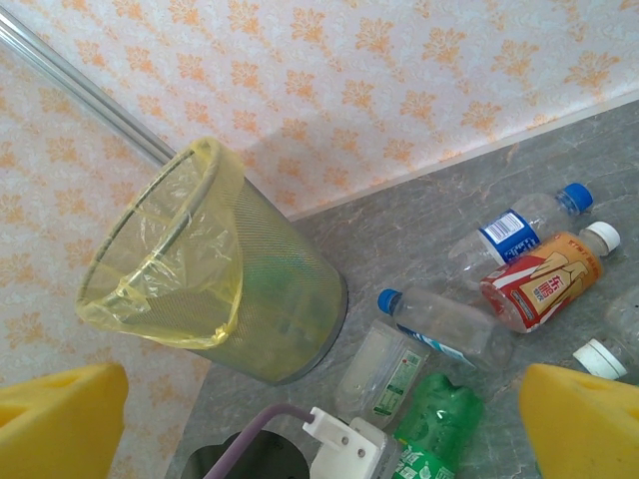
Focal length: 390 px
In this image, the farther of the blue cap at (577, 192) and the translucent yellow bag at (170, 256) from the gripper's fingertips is the blue cap.
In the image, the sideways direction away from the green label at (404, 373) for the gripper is left.
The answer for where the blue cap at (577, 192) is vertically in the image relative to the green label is up.
